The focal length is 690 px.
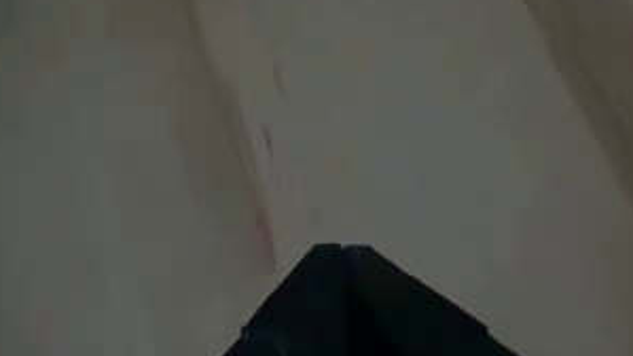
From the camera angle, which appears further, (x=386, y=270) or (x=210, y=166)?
(x=210, y=166)

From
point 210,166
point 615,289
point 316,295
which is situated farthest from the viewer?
point 210,166

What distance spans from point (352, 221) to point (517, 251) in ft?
0.167

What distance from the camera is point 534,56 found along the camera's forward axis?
23.5 centimetres

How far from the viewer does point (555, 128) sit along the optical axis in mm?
226

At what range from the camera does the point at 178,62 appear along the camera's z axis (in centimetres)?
24.5

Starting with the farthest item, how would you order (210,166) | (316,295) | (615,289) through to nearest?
(210,166) → (615,289) → (316,295)

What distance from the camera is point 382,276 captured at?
0.091 m

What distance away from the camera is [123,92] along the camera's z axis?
0.242 m

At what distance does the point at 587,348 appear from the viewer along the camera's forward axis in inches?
7.96

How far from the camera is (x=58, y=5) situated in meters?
0.258

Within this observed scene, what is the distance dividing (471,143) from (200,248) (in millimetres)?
94

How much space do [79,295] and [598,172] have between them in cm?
16.9

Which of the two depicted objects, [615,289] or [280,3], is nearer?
[615,289]

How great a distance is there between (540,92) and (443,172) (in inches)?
1.72

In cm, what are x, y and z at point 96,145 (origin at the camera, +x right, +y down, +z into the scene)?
(-7.7, -1.2, 23.6)

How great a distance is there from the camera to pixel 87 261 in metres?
0.222

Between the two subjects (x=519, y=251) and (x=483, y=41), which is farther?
(x=483, y=41)

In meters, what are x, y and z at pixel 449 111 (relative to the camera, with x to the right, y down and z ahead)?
(0.044, -0.022, 0.231)

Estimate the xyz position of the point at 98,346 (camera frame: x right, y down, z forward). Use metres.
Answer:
(-0.068, 0.052, 0.212)

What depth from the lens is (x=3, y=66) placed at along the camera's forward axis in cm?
25.0

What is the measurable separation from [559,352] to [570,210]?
0.043 meters

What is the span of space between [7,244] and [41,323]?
0.030 metres
